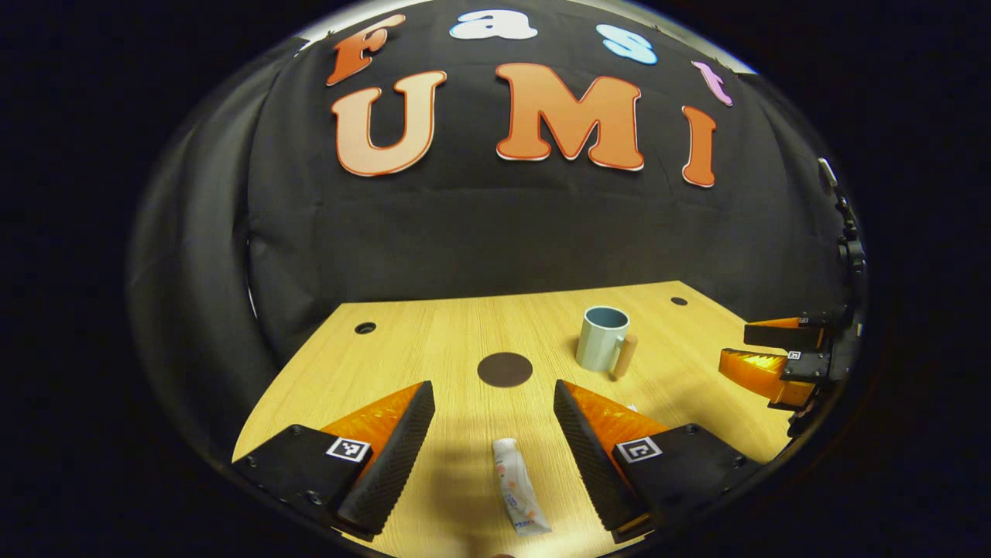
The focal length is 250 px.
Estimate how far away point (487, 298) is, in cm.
63.9
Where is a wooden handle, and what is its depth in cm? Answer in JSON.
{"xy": [624, 356], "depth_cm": 30.3}
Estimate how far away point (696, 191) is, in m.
0.515
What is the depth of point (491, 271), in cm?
61.3
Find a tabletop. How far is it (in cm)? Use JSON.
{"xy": [433, 349], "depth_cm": 43.7}
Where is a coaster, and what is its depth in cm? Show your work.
Pixel: (505, 370)
Edges: (477, 370), (533, 370)
Apparent span = 533 - 477 = 56 px
Physical span ≈ 9.2 cm
Distance from the camera = focal length · physical span / apparent span = 250 · 9.2 / 56 = 41.1 cm
